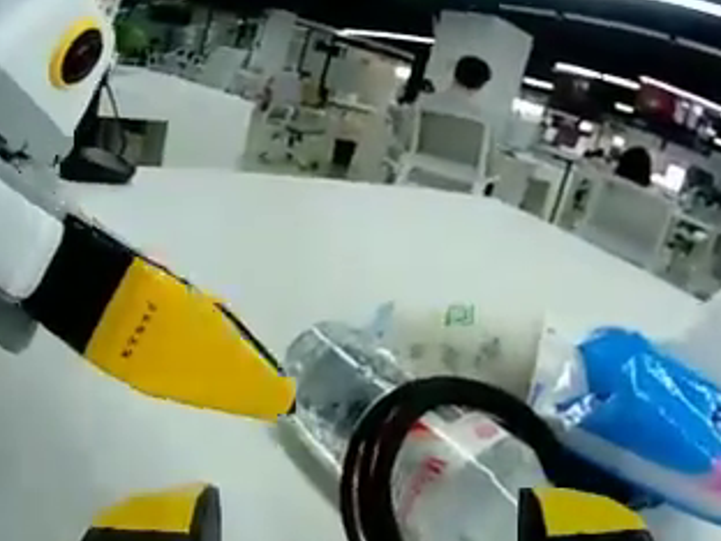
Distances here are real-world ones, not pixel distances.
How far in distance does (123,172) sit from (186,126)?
164.1cm

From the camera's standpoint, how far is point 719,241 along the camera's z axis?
213.7 cm

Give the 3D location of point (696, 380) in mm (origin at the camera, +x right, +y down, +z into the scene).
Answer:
(180, 58, 213)

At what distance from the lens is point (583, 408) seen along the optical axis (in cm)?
22.8

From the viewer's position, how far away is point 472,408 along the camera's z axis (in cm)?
19.9

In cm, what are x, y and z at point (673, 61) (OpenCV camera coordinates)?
(332.7, -222.9, 408.6)

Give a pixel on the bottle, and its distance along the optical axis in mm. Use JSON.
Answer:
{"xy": [373, 371], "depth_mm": 221}

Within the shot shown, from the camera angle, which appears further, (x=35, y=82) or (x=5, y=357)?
(x=5, y=357)

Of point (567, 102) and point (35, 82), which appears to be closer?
point (35, 82)

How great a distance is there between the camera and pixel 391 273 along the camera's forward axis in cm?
50.4

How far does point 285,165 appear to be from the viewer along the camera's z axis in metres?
4.393

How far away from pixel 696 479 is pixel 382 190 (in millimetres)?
784

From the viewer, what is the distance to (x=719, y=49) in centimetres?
359.4

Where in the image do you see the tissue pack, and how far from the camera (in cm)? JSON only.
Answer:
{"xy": [662, 405], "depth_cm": 20.3}

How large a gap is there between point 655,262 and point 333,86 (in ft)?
12.407

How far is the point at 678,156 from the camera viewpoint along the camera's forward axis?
2.862 metres

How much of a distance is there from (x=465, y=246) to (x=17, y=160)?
2.028 ft

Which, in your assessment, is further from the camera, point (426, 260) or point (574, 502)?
point (426, 260)

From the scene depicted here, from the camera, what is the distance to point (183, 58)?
4764 mm
